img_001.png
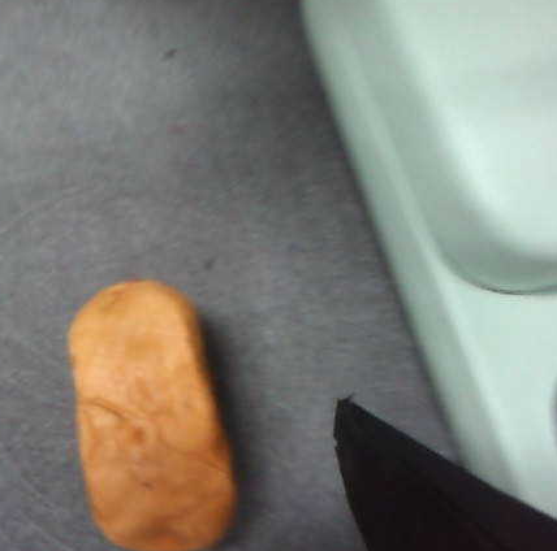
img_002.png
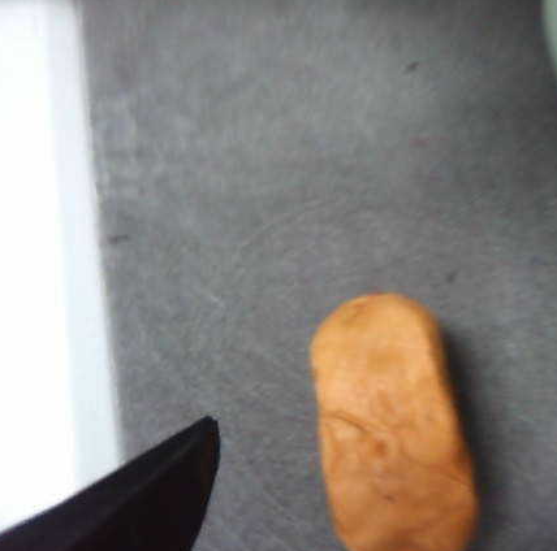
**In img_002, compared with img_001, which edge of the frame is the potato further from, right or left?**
left

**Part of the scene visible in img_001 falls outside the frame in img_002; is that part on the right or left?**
right

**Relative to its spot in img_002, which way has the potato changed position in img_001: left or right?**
left

